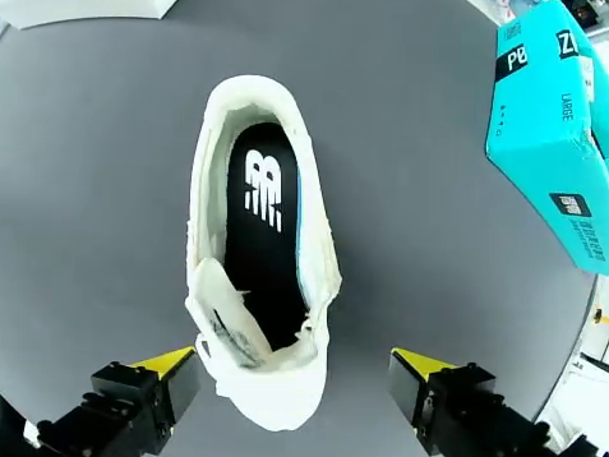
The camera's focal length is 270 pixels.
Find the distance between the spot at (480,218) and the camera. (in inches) 11 inches
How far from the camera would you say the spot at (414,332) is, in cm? 27 centimeters
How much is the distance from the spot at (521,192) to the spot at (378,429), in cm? 38 centimeters
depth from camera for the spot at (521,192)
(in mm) 281 millimeters
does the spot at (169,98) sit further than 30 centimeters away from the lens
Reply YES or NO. NO
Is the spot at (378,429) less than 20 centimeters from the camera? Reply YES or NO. NO
